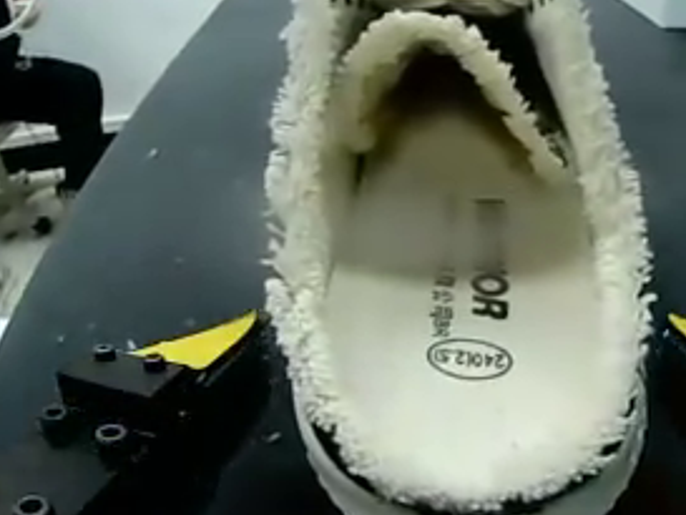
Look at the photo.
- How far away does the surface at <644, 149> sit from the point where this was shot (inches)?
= 7.8
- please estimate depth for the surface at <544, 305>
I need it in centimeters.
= 10.5
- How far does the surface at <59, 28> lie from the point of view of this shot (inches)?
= 61.5
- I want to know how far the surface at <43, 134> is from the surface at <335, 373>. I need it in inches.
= 80.3
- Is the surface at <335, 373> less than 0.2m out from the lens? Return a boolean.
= true
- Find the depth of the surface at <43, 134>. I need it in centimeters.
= 173.2
